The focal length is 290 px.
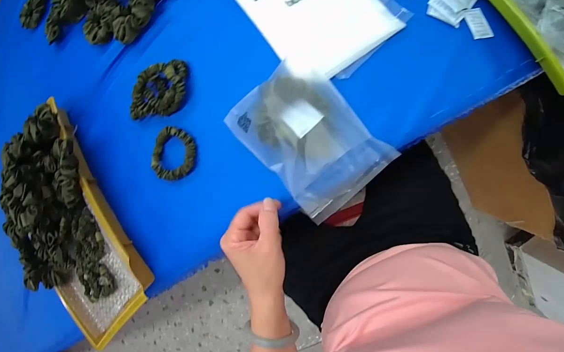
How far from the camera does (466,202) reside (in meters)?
0.972

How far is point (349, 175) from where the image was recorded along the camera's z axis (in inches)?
13.21

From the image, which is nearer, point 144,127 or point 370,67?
point 370,67

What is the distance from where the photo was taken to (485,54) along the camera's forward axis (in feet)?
0.968

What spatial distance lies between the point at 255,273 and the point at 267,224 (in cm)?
5.5

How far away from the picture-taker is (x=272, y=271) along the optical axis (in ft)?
0.961

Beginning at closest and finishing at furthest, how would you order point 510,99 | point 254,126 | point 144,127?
point 254,126
point 144,127
point 510,99

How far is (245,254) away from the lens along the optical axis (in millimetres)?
300

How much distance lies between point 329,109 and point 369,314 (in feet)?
0.788

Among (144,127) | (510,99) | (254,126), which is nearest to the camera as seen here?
(254,126)

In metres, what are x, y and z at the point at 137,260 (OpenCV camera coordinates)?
(-0.211, 0.112, 0.359)

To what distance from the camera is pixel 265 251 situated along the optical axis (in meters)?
0.293

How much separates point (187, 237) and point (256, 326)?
149 mm

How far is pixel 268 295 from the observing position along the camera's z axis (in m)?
0.296

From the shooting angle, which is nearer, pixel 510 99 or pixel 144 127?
pixel 144 127

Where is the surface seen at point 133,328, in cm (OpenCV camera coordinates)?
(-93.2, 85.2, 137.0)

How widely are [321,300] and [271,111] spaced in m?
0.335

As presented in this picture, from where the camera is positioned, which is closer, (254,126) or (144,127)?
(254,126)

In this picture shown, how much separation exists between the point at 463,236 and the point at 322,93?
360 millimetres

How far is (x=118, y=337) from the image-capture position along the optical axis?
142.1 cm

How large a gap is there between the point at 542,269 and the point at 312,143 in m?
0.988

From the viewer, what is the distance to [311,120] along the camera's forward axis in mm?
295

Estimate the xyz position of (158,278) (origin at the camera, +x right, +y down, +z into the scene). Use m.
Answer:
(-0.195, 0.148, 0.391)
